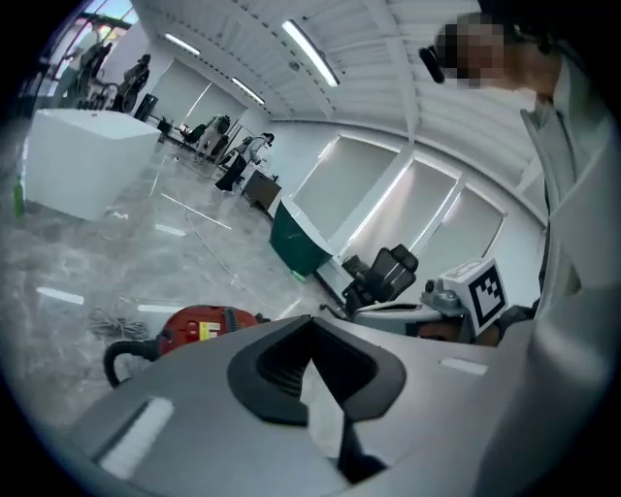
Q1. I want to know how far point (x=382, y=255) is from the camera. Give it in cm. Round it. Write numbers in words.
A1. one hundred fifty-four centimetres

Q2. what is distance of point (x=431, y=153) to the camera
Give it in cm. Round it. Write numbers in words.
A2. one hundred sixty-seven centimetres

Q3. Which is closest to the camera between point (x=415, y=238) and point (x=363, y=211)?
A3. point (x=415, y=238)

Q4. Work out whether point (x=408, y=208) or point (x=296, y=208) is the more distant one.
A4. point (x=296, y=208)

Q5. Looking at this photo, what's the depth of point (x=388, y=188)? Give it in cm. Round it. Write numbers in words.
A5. two hundred seven centimetres

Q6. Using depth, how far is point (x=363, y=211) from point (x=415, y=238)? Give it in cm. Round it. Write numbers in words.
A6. eighty-nine centimetres

